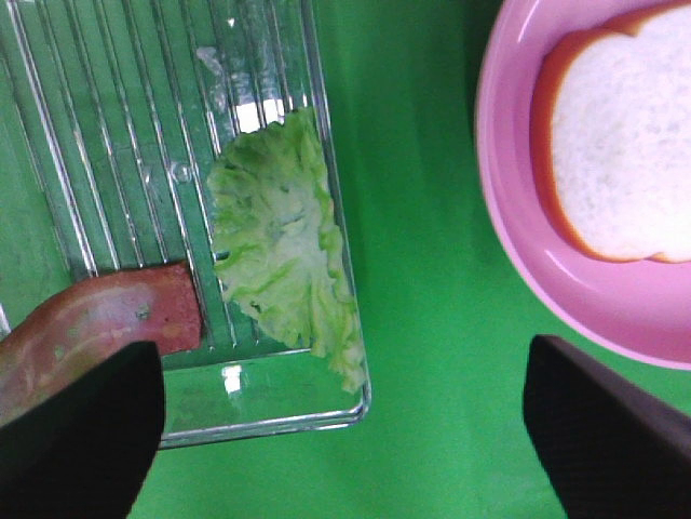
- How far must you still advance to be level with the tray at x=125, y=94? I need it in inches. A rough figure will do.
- 5 inches or so.
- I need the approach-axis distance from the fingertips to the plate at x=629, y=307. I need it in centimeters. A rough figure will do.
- I'd say 10 centimeters.
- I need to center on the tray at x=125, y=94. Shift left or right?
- Left.
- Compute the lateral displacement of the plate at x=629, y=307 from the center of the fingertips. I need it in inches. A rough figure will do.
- Something like 5 inches to the right.
